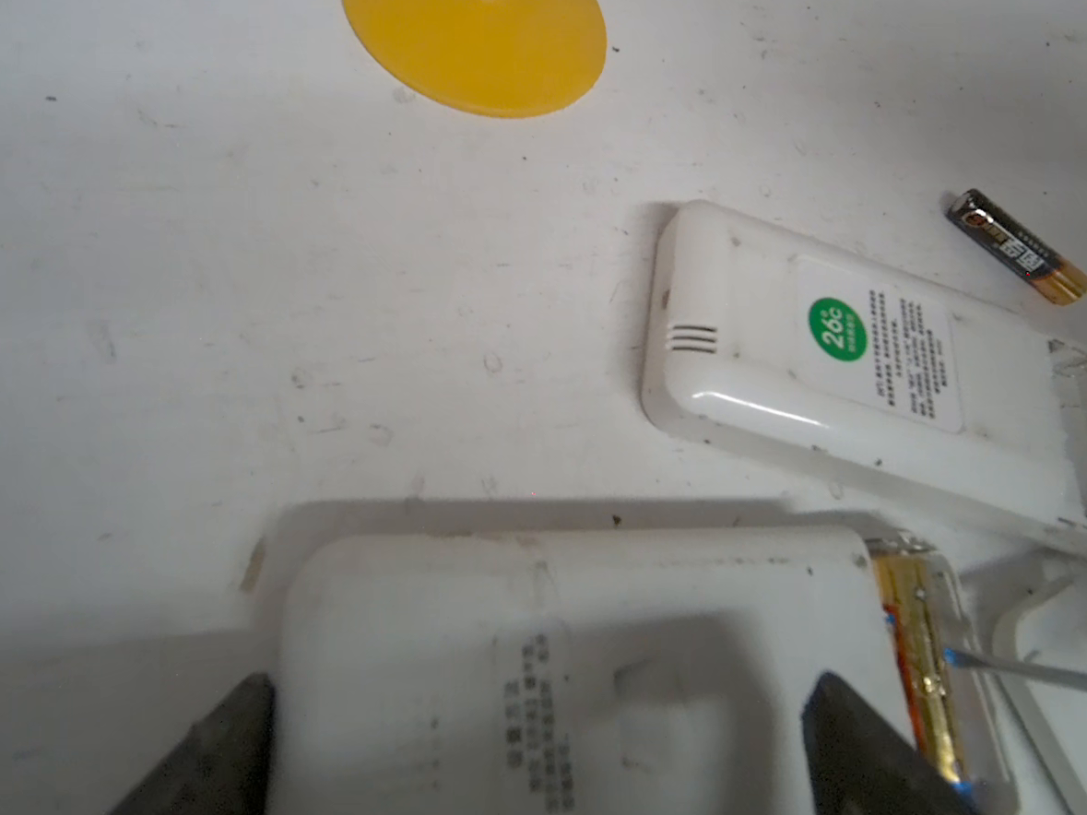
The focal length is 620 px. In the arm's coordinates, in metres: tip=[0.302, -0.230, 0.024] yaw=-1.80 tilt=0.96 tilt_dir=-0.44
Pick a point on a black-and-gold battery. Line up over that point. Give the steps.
Black-and-gold battery: at (1025, 254)
Spot straight below the gripper: (529, 705)
Gap right in the picture ≈ 0.155 m
Gap up in the picture ≈ 0.108 m
Picture right, in the arm's axes = (cos(yaw), sin(yaw)) = (cos(-1.80), sin(-1.80)) = (-0.227, -0.974)
Picture up, in the arm's axes = (-sin(yaw), cos(yaw)) = (0.974, -0.227)
Move = gap right · picture right + gap up · picture up = 0.155 · (-0.227, -0.974) + 0.108 · (0.974, -0.227) = (0.070, -0.175) m
Goal = tip + move = (0.302, -0.230) + (0.070, -0.175) = (0.372, -0.405) m
Distance to move = √(0.070² + (-0.175)²) = 0.188 m
Already lined up (within 0.02 m)? 0.188 ≥ 0.02, so no
